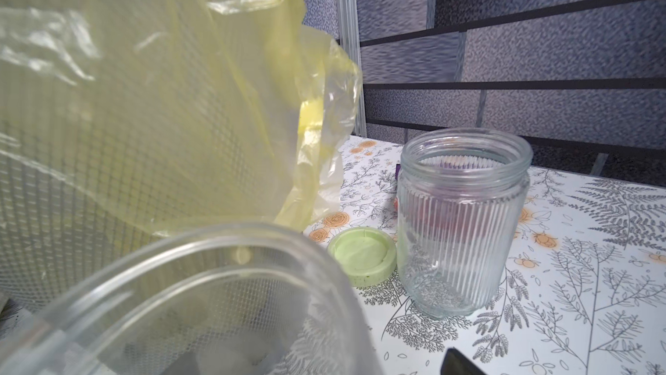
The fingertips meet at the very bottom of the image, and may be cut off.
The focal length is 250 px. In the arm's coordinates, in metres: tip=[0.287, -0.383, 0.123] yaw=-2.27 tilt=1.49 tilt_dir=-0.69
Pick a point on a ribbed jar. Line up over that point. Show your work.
Ribbed jar: at (460, 229)
Spot straight below the gripper: below the picture
Gap right in the picture ≈ 0.092 m
Gap up in the picture ≈ 0.079 m
Picture right, in the arm's axes = (cos(yaw), sin(yaw)) = (cos(-2.27), sin(-2.27)) = (-0.644, -0.765)
Picture up, in the arm's axes = (-sin(yaw), cos(yaw)) = (0.765, -0.644)
Move = gap right × picture right + gap up × picture up = 0.092 × (-0.644, -0.765) + 0.079 × (0.765, -0.644) = (0.001, -0.121) m
New position = tip + move = (0.287, -0.383) + (0.001, -0.121) = (0.288, -0.504) m
Distance to move = √(0.001² + (-0.121)²) = 0.121 m
Lined up already (within 0.02 m)? 0.121 ≥ 0.02, so no
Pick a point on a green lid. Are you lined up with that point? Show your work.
Green lid: at (363, 259)
Spot straight below the gripper: below the picture
Gap right in the picture ≈ 0.036 m
Gap up in the picture ≈ 0.162 m
Picture right, in the arm's axes = (cos(yaw), sin(yaw)) = (cos(-2.27), sin(-2.27)) = (-0.644, -0.765)
Picture up, in the arm's axes = (-sin(yaw), cos(yaw)) = (0.765, -0.644)
Move = gap right × picture right + gap up × picture up = 0.036 × (-0.644, -0.765) + 0.162 × (0.765, -0.644) = (0.101, -0.132) m
New position = tip + move = (0.287, -0.383) + (0.101, -0.132) = (0.388, -0.515) m
Distance to move = √(0.101² + (-0.132)²) = 0.166 m
Lined up (within 0.02 m)? 0.166 ≥ 0.02, so no
